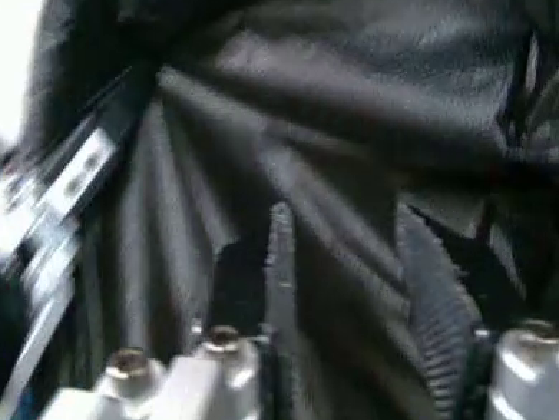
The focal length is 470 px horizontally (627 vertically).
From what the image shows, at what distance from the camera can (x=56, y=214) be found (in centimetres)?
17.3

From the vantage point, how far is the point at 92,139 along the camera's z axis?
185mm

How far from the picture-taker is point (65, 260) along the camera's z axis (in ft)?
0.58

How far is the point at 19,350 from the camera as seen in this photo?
6.53 inches

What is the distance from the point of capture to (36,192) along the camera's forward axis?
6.66 inches

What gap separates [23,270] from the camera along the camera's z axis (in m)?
0.17

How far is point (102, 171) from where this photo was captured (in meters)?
0.19

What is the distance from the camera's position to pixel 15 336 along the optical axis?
0.17 m

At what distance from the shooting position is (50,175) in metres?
0.17
